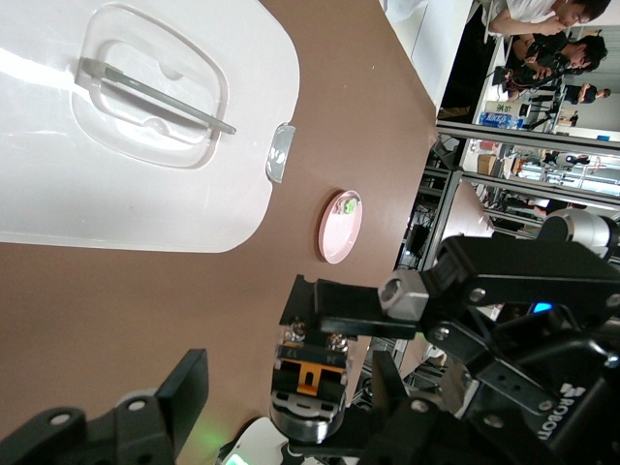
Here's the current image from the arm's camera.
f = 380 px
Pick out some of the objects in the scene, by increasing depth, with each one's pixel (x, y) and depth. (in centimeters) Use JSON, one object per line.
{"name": "pink plate", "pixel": [341, 221], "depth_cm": 89.0}
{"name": "green small object", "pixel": [350, 204], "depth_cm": 89.5}

